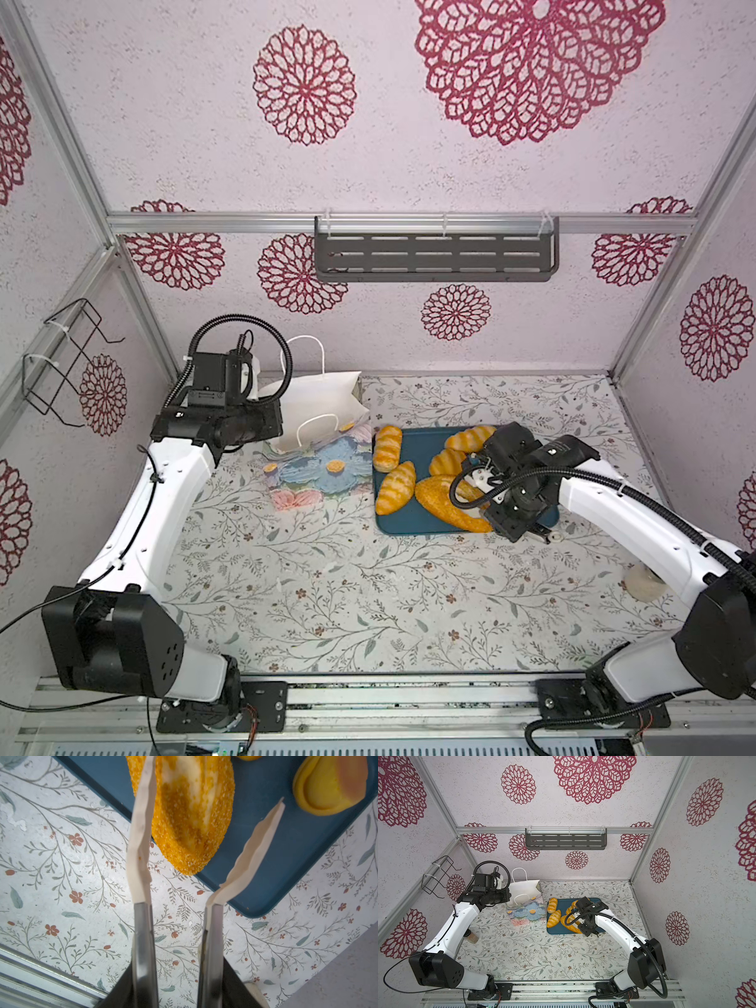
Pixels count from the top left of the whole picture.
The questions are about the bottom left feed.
[request] Check whether the round bun located at (329, 784) lies right of the TCP. Reply YES or NO.
[reply] YES.
[request] The large oval loaf located at (190, 821): offset from the fingertips, in the hand frame in meters?
[reply] 0.010 meters to the right, 0.074 meters up, 0.067 meters forward.
[request] Along the approach vector, what's the offset from the TCP to the round bun located at (329, 784) in meters?
[reply] About 0.089 meters.
